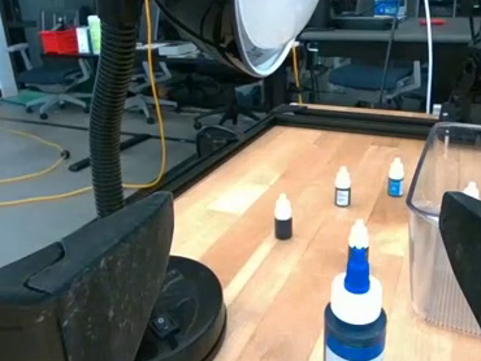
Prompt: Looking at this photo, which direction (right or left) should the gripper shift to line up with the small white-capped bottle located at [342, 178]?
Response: right

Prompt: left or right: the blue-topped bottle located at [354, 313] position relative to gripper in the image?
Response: right

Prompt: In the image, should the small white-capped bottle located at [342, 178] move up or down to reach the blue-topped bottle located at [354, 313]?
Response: down

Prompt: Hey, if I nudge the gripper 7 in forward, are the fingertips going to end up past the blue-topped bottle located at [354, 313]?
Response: yes

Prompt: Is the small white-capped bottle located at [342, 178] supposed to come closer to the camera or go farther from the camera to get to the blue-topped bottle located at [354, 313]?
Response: closer

